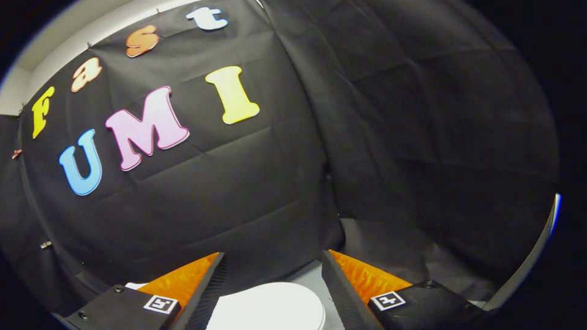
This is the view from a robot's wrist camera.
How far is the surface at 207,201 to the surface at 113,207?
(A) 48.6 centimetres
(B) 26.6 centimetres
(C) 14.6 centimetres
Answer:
(A)
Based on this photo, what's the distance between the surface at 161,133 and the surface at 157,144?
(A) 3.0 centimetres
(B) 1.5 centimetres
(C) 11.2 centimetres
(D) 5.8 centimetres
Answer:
(D)
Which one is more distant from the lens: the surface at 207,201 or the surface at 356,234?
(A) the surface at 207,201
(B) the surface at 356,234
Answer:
(B)
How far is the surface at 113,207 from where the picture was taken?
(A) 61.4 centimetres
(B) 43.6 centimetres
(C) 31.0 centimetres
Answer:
(A)
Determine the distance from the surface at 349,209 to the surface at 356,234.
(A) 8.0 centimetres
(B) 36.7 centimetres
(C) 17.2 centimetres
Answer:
(C)
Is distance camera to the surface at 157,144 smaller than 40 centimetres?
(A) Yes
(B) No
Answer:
(B)
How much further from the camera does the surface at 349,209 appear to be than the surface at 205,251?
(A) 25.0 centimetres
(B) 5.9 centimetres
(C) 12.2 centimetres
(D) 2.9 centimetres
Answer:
(A)
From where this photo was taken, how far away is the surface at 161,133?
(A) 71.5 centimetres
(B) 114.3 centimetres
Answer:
(A)
